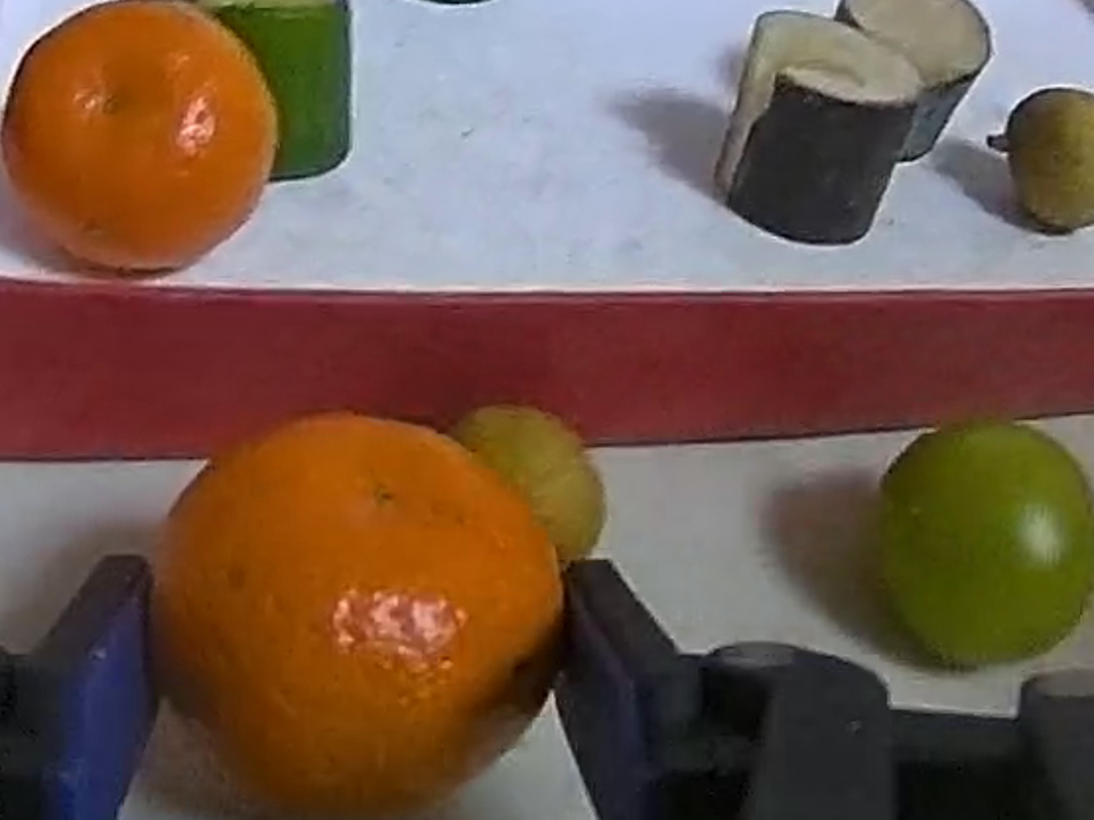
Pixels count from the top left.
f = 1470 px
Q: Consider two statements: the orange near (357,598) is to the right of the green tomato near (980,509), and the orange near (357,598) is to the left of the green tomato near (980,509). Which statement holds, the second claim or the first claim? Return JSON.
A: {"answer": "the second claim"}
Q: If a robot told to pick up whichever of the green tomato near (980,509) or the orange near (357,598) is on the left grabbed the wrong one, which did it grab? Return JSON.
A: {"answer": "the green tomato"}
